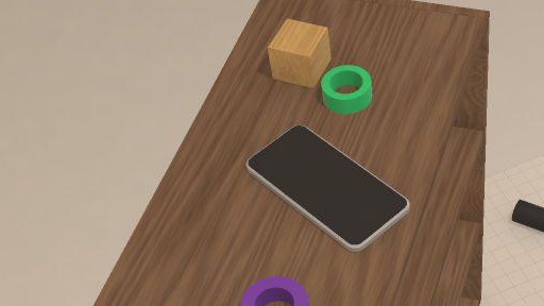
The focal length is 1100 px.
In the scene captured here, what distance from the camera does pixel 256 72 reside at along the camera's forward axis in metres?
1.094

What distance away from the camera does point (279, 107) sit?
1056 mm

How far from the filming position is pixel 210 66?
9.548 ft

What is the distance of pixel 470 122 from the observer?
1223 millimetres

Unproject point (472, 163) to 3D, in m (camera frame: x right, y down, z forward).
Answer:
(0.219, 0.011, 1.196)

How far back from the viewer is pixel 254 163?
1000mm

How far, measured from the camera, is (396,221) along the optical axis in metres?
0.941

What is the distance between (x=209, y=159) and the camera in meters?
1.021

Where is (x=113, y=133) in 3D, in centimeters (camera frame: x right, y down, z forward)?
(-39.5, -4.9, 278.4)

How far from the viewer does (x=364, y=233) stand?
92.9 centimetres
